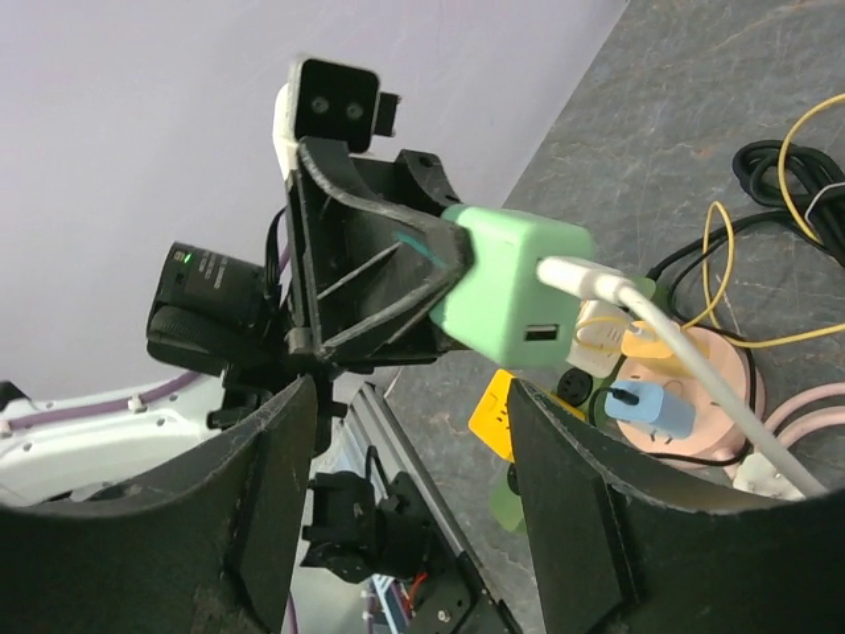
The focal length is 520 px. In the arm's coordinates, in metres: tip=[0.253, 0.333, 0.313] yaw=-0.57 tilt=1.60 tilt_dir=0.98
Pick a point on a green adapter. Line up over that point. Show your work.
Green adapter: at (499, 311)
Spot straight below the gripper: (815, 581)
Offset right in the image ~ 0.032 m (measured in the arm's xy plane; from this camera angle, the point appears left of the landing spot)
Offset up in the image ~ 0.009 m
Image right, in the arm's axes = (cos(yaw), sin(yaw)) = (cos(-0.57), sin(-0.57)) = (0.842, -0.540)
Image up, in the arm's axes = (-sin(yaw), cos(yaw)) = (0.540, 0.842)
Move = offset right * image right + offset up * image up = 0.032 * (0.842, -0.540) + 0.009 * (0.540, 0.842) = (0.032, -0.010) m
Goal = tip + move = (0.253, 0.333) + (0.032, -0.010) = (0.285, 0.323) m
Distance to move = sqrt(0.032**2 + (-0.010)**2) = 0.034 m
Lined up to begin with (within 0.02 m)? 0.034 >= 0.02, so no
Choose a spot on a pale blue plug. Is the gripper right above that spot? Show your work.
Pale blue plug: at (664, 412)
Spot straight below the gripper: (815, 581)
Offset right in the image ~ -0.022 m
Offset up in the image ~ 0.096 m
Image right, in the arm's axes = (cos(yaw), sin(yaw)) = (cos(-0.57), sin(-0.57)) = (0.842, -0.540)
Image up, in the arm's axes = (-sin(yaw), cos(yaw)) = (0.540, 0.842)
Move = offset right * image right + offset up * image up = -0.022 * (0.842, -0.540) + 0.096 * (0.540, 0.842) = (0.033, 0.093) m
Goal = tip + move = (0.253, 0.333) + (0.033, 0.093) = (0.286, 0.426) m
Distance to move = sqrt(0.033**2 + 0.093**2) = 0.099 m
Lined up (within 0.02 m)? 0.099 >= 0.02, so no
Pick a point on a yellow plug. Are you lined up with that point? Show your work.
Yellow plug: at (489, 422)
Spot straight below the gripper: (815, 581)
Offset right in the image ~ -0.151 m
Offset up in the image ~ 0.139 m
Image right, in the arm's axes = (cos(yaw), sin(yaw)) = (cos(-0.57), sin(-0.57)) = (0.842, -0.540)
Image up, in the arm's axes = (-sin(yaw), cos(yaw)) = (0.540, 0.842)
Move = offset right * image right + offset up * image up = -0.151 * (0.842, -0.540) + 0.139 * (0.540, 0.842) = (-0.052, 0.199) m
Goal = tip + move = (0.253, 0.333) + (-0.052, 0.199) = (0.201, 0.532) m
Distance to move = sqrt((-0.052)**2 + 0.199**2) = 0.206 m
Lined up (within 0.02 m)? 0.206 >= 0.02, so no
